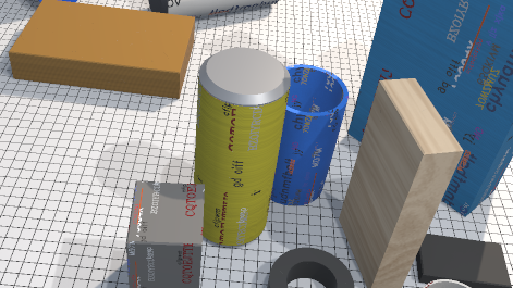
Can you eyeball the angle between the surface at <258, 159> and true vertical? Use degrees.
0

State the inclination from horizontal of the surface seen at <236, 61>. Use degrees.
0

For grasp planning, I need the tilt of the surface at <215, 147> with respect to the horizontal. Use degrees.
90

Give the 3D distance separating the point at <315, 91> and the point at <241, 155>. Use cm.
11

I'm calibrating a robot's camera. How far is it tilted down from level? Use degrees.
43

